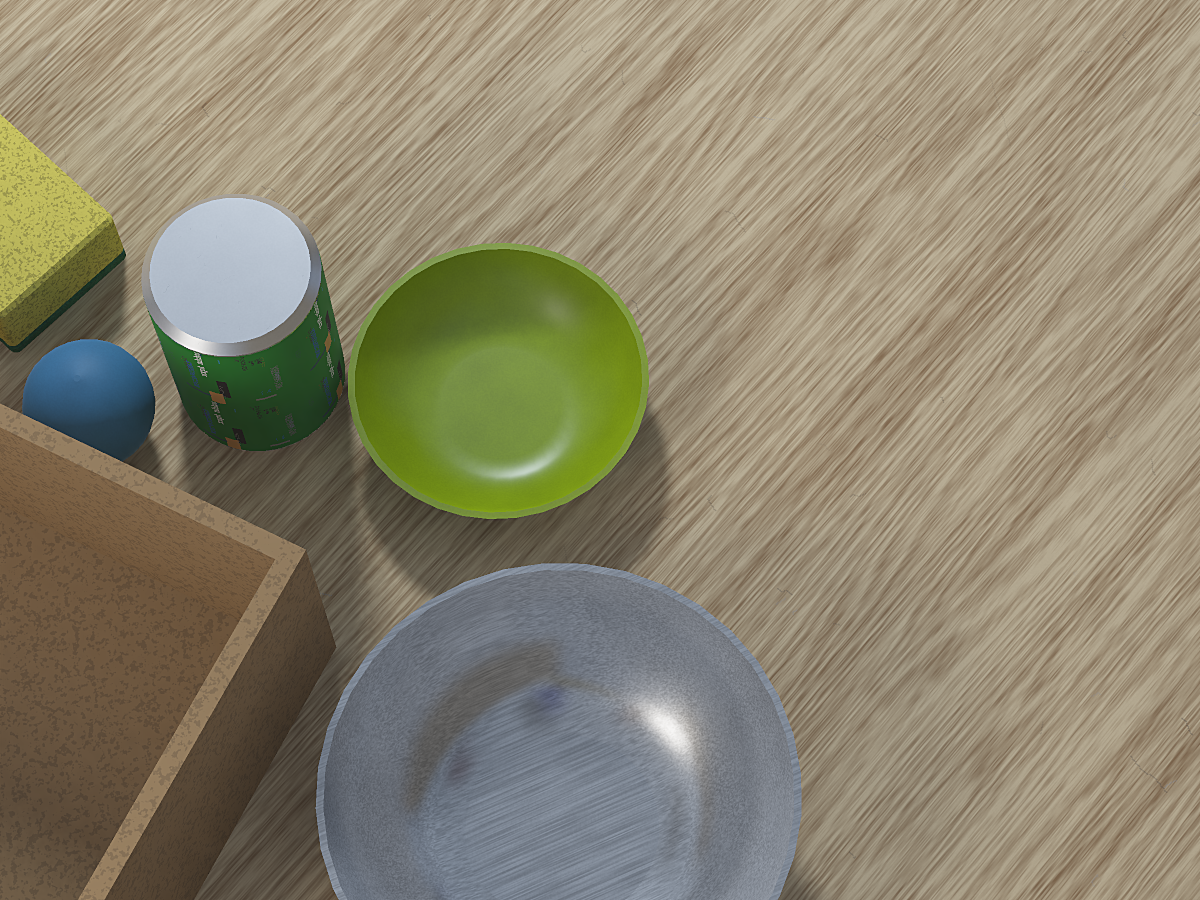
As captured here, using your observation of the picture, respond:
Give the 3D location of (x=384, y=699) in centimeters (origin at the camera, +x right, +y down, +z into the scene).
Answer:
(-8.8, 10.2, 118.3)

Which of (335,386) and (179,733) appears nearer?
(179,733)

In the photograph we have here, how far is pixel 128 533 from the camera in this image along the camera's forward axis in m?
1.195

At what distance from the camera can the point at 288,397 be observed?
1.222 meters

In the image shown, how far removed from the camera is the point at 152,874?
44.00 inches

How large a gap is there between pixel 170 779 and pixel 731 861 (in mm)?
235

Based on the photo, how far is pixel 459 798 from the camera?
1203 millimetres

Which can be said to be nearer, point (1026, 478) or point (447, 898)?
point (447, 898)

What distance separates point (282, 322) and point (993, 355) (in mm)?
323

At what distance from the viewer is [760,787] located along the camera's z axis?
3.847 feet

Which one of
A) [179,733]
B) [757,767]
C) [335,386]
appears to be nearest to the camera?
[179,733]

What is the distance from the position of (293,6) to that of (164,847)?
0.433 m

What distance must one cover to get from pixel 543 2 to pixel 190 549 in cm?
34.0

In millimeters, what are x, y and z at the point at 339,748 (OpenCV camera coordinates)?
(-105, 120, 1162)

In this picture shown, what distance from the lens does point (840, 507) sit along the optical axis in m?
1.255

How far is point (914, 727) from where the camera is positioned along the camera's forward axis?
1.217 metres

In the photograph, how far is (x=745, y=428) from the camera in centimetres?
127.0
